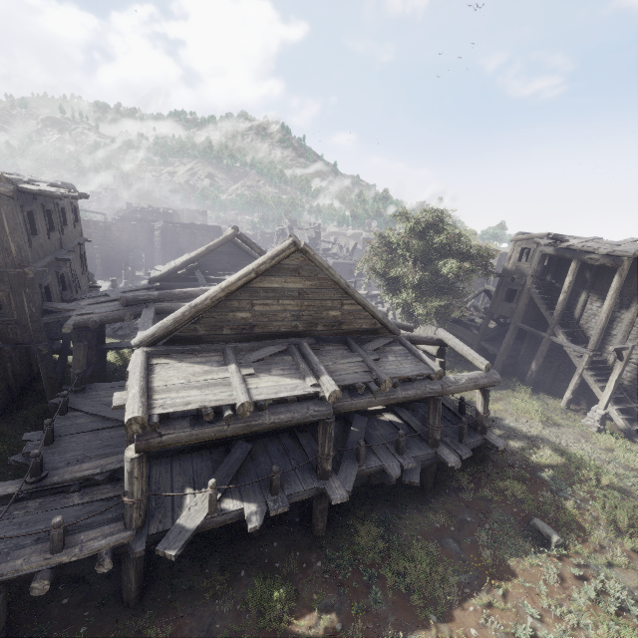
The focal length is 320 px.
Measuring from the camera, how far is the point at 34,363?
16531 millimetres

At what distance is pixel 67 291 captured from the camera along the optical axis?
49.0 ft

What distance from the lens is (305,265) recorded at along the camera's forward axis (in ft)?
31.7

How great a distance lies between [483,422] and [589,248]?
13.2m

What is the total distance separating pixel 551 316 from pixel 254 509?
20618 mm

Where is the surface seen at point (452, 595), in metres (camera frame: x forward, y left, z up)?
(7.55, -3.15, -6.55)

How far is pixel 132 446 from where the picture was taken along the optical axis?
6.83 m

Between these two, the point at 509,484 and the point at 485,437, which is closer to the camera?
the point at 509,484

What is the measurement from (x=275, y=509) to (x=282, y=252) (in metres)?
6.69

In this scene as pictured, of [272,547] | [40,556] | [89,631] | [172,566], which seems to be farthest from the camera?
[272,547]

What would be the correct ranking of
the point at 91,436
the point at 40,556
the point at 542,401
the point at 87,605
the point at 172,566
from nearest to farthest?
1. the point at 40,556
2. the point at 87,605
3. the point at 172,566
4. the point at 91,436
5. the point at 542,401

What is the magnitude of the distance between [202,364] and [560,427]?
17.0 meters

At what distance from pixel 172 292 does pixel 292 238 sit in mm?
6888

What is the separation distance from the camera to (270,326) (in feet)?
32.2

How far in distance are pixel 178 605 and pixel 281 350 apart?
6.32 m

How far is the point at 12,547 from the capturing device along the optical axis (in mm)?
6328

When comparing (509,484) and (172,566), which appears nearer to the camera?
(172,566)

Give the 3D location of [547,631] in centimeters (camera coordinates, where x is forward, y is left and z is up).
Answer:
(684, -491, -670)

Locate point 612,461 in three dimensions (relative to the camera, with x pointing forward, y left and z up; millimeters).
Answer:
(13281, -12223, -5914)

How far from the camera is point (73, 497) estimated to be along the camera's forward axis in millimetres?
7625

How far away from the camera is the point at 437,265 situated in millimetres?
22391

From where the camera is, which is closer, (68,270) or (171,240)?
(68,270)

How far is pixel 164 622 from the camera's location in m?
6.92
